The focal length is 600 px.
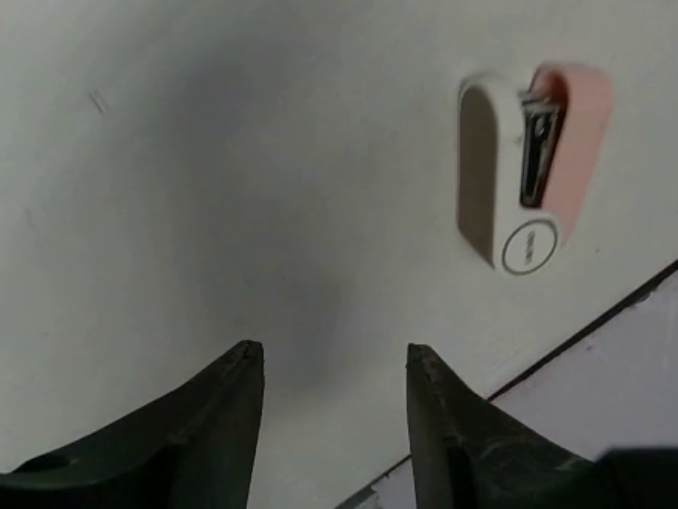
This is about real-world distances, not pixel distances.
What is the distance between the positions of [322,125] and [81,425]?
138mm

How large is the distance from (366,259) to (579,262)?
9.4 cm

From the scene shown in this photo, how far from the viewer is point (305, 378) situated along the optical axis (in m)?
0.233

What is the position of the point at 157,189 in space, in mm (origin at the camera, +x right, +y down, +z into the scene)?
(-53, -19, 178)

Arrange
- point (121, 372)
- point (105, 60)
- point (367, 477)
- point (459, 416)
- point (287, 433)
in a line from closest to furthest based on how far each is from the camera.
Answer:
point (459, 416) → point (105, 60) → point (121, 372) → point (287, 433) → point (367, 477)

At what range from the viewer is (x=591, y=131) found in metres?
0.183

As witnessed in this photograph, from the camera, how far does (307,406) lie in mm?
241

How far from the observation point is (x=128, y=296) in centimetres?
19.3

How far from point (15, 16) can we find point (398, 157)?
0.111 metres

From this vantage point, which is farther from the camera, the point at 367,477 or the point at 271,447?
the point at 367,477

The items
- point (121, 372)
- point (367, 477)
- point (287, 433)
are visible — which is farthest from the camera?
point (367, 477)

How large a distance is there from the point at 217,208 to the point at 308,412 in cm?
10.1

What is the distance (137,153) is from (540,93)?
4.83 inches

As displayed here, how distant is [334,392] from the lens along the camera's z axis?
24.2 centimetres

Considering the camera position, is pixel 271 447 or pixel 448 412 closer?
pixel 448 412

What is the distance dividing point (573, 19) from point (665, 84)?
0.049 meters

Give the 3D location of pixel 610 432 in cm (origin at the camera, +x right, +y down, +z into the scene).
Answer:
(14.5, 9.5, 31.0)

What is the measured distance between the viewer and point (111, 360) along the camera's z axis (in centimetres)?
20.4

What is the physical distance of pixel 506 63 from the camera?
188mm

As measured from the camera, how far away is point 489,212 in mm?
187

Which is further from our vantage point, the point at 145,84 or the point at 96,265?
the point at 96,265

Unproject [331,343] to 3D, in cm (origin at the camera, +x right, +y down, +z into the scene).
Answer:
(-0.3, 3.4, 22.8)

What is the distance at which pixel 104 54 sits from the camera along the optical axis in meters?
0.156
